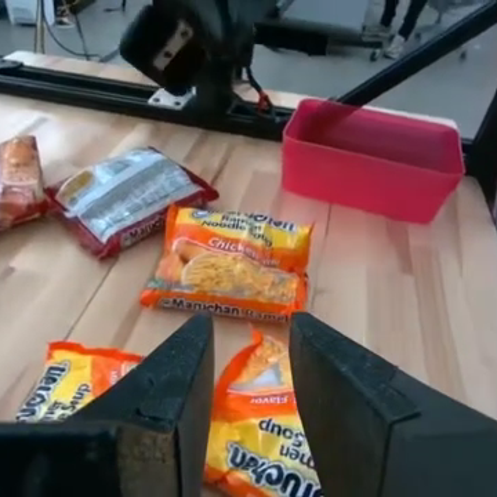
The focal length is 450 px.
The straight-line distance between the gripper tips and the orange packets at (234, 262) is 24.8 centimetres.
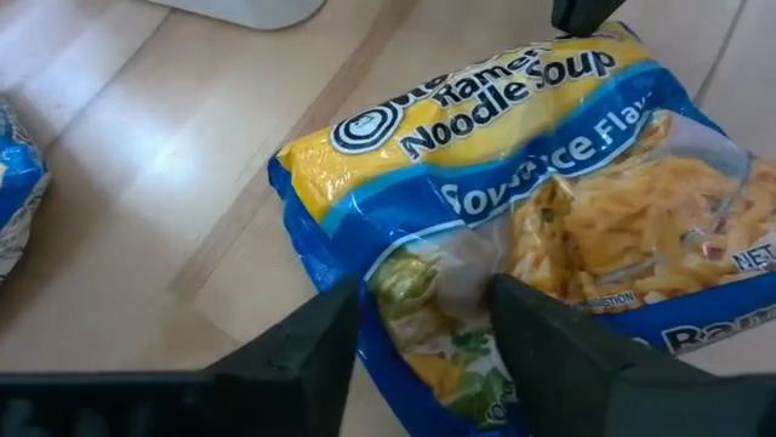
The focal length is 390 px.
The straight-line distance between the gripper tips and the blue packet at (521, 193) is 3.7 centimetres.
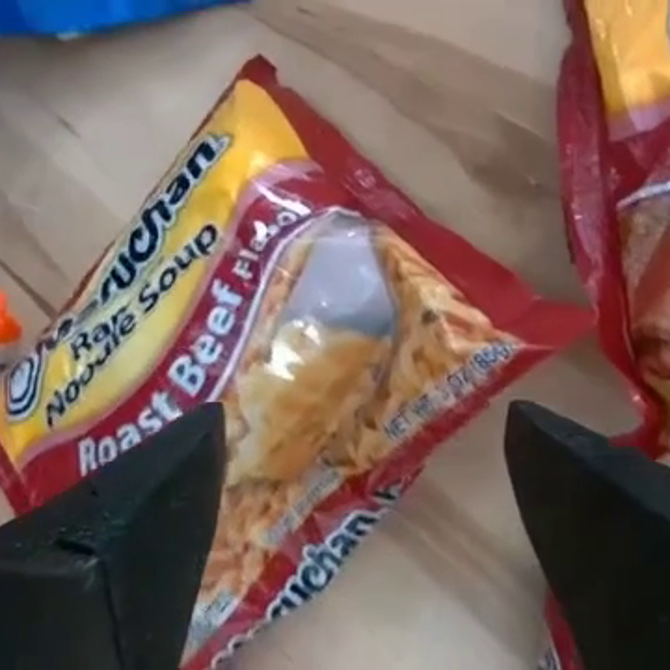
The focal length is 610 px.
The straight-line distance between the gripper tips and the red-and-yellow roast beef packet at (252, 354) is 3.7 centimetres.
